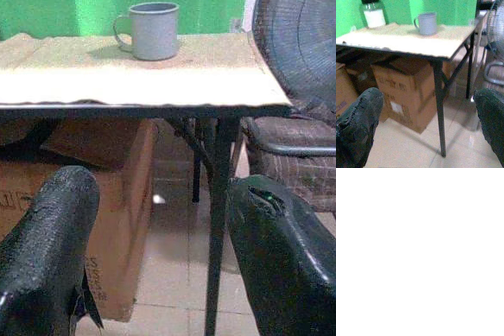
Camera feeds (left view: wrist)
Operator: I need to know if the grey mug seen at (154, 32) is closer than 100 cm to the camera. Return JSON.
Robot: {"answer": true}
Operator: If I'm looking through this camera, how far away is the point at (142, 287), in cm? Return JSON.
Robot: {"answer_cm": 98.4}
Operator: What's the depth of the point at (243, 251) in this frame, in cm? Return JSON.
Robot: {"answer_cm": 9.3}
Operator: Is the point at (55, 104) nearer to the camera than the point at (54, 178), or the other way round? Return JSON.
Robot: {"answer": "point at (54, 178)"}
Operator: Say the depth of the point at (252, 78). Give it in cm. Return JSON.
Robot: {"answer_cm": 51.1}
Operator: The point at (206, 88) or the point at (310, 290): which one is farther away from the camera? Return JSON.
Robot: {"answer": "point at (206, 88)"}
